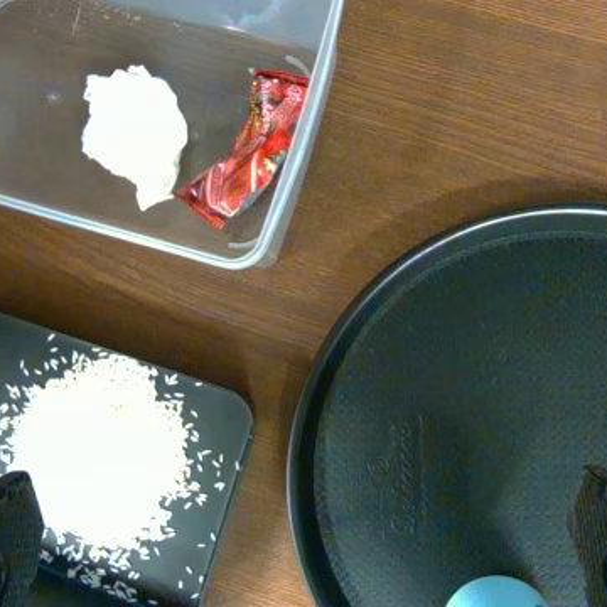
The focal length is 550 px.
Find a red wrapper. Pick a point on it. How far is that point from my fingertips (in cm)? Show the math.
Where the fingertips would meet: pixel (305, 499), depth ~ 9.5 cm
Red wrapper: pixel (228, 186), depth ~ 37.5 cm
Ahead = object depth - fingertip depth = 37.5 - 9.5 = 28.0 cm
Right of the fingertips ~ -5.6 cm
Down from the fingertips ~ -11.5 cm
Straight-line distance = sqrt(ahead**2 + right**2 + down**2) = sqrt(28.0**2 + (-5.6)**2 + (-11.5)**2) = 30.8 cm
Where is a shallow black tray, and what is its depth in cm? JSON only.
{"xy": [516, 356], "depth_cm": 37.2}
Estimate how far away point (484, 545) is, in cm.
36.7
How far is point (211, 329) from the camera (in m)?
0.401
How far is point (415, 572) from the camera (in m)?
0.371
